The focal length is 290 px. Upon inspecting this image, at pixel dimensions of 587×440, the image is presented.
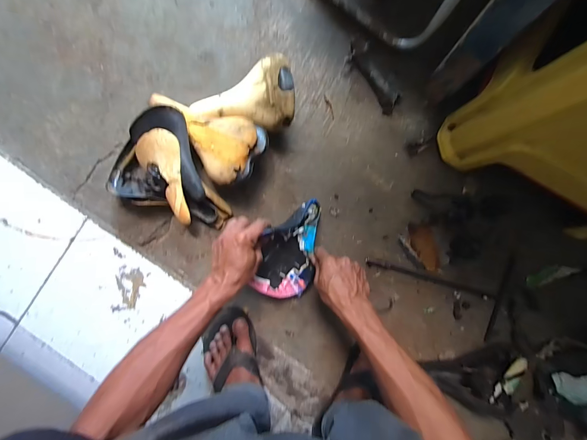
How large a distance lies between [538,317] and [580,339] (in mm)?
71

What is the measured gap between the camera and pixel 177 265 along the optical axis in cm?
63.4

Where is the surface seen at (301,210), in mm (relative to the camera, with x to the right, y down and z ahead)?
(17, -18, 565)

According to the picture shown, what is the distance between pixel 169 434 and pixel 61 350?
0.53m

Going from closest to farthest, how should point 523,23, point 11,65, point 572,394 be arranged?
point 523,23 < point 572,394 < point 11,65

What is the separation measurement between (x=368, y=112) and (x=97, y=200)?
24.83 inches

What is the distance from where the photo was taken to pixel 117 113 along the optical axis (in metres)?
0.63

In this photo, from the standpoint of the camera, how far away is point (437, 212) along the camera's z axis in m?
0.57

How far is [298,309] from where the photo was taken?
62.1cm

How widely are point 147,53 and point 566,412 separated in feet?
3.85

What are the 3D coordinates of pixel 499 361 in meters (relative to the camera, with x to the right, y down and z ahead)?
(0.404, 0.278, 0.560)

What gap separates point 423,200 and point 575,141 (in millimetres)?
247

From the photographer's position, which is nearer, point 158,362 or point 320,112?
point 158,362

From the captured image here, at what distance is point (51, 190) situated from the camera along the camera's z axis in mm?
639

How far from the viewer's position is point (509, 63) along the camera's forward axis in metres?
0.44

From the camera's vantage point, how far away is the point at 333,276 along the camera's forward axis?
18.80 inches

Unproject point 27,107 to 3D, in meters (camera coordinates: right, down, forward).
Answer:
(-0.600, -0.255, 0.643)

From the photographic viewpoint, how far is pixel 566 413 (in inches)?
23.60

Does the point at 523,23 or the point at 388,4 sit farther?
the point at 388,4

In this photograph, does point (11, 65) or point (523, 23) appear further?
point (11, 65)

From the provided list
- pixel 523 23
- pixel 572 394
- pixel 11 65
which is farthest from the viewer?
pixel 11 65

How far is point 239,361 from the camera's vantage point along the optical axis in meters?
0.58

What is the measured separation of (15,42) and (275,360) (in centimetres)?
91.8
